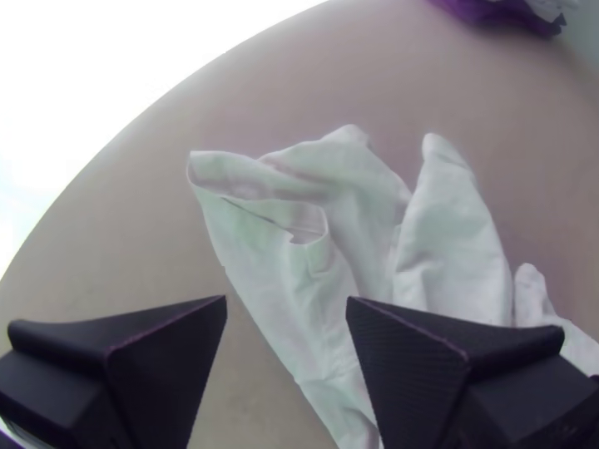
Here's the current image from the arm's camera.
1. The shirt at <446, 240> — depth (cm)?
Depth: 16.1 cm.
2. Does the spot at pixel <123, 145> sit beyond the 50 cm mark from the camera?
nope
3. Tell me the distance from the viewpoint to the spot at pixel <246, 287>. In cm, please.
About 19.9 cm.
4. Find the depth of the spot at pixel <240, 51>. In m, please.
I'd say 0.298 m.
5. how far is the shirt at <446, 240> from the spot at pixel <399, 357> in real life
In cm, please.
Approximately 11.6 cm.
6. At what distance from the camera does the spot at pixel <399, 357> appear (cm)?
About 6.8 cm from the camera.
